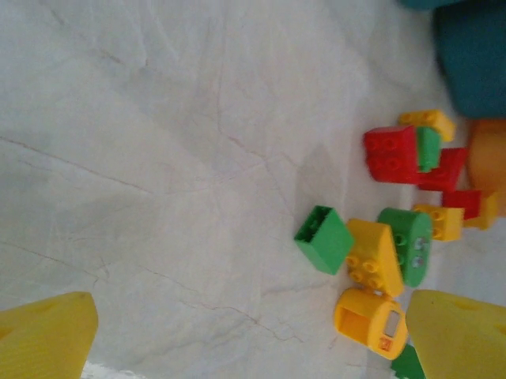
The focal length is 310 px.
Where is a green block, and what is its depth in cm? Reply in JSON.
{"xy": [324, 238], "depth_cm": 20.4}
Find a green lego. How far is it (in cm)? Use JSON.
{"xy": [428, 136], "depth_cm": 24.6}
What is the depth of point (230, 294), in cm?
18.1
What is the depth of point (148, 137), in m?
0.145
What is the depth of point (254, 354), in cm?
19.7
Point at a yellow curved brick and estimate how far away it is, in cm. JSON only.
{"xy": [371, 260], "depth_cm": 22.3}
